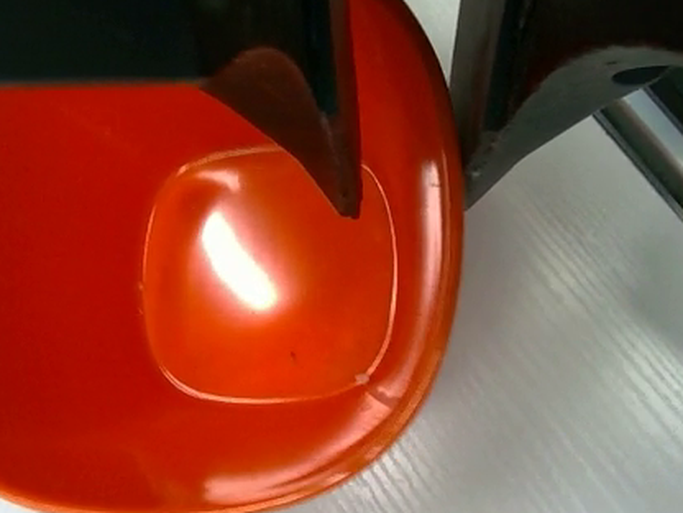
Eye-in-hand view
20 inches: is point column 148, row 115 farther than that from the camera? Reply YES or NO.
NO
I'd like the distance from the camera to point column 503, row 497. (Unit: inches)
Roughly 7 inches.
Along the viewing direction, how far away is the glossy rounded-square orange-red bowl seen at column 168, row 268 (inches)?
Its depth is about 8 inches.
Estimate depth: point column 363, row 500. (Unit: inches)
Point column 363, row 500 sits about 7 inches away.
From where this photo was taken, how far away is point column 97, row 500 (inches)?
About 5 inches from the camera.
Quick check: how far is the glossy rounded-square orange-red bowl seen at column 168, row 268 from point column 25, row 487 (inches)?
That's roughly 3 inches.
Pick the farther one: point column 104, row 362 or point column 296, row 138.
Point column 104, row 362 lies farther out.
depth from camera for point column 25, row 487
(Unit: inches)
Roughly 5 inches.
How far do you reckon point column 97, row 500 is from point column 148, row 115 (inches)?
Just about 4 inches.
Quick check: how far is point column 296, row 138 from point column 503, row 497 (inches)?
About 5 inches.
